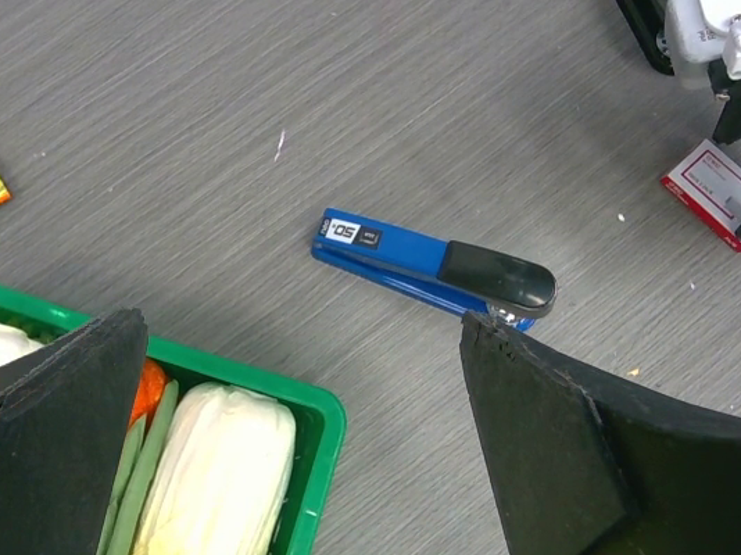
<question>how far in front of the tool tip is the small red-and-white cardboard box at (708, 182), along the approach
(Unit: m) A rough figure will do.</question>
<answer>Approx. 0.19 meters</answer>
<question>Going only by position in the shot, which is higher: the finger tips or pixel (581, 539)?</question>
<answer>The finger tips</answer>
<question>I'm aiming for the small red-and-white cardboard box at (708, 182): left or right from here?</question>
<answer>Right</answer>
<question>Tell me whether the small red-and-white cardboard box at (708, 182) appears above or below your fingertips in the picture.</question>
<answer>Above</answer>
